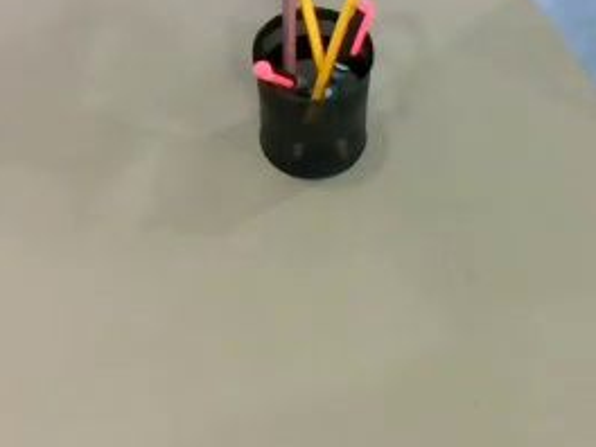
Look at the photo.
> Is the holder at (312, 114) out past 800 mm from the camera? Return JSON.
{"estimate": false}
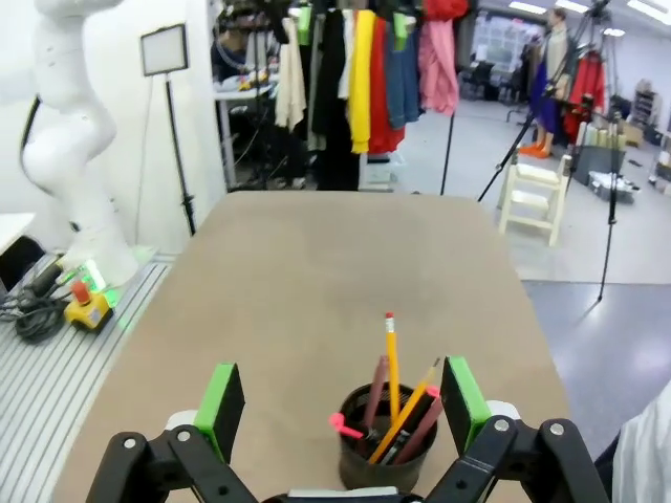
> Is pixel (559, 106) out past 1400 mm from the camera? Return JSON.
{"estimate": true}
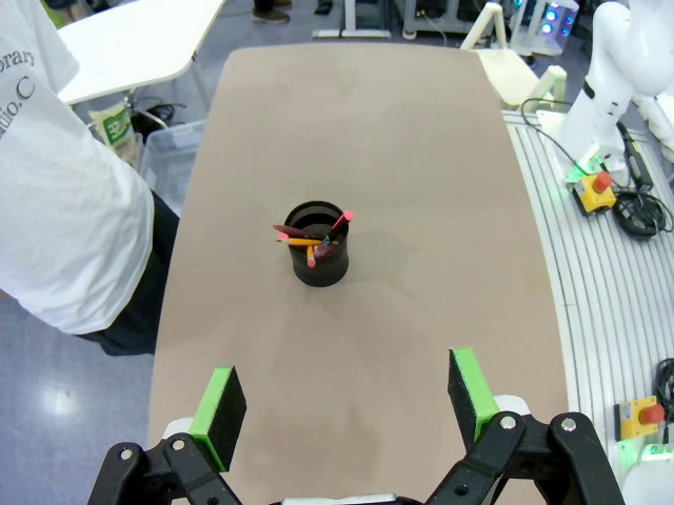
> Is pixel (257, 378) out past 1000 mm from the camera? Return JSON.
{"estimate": false}
